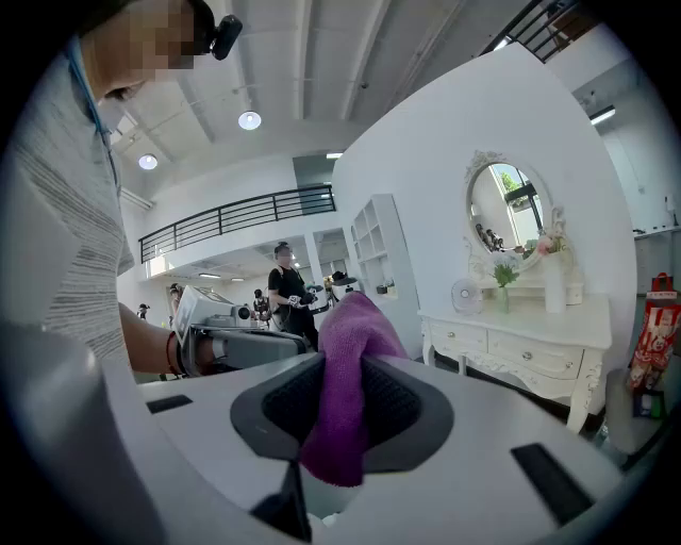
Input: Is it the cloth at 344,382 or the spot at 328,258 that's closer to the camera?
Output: the cloth at 344,382
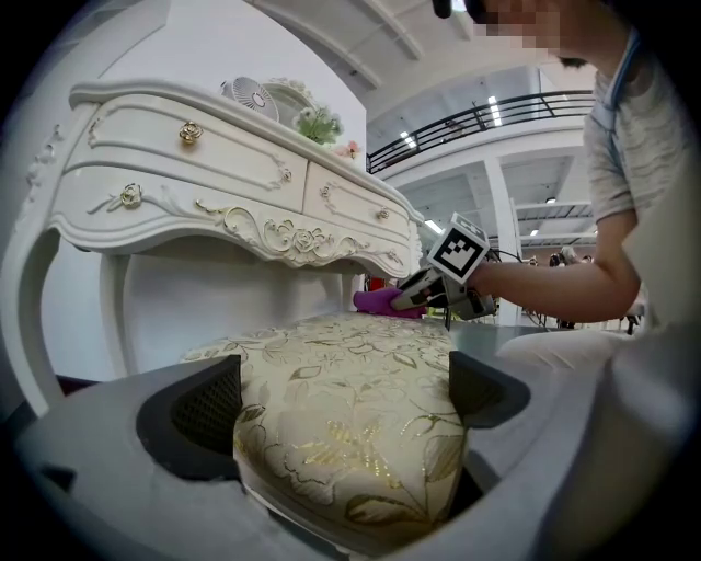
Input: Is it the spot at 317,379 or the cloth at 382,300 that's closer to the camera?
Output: the spot at 317,379
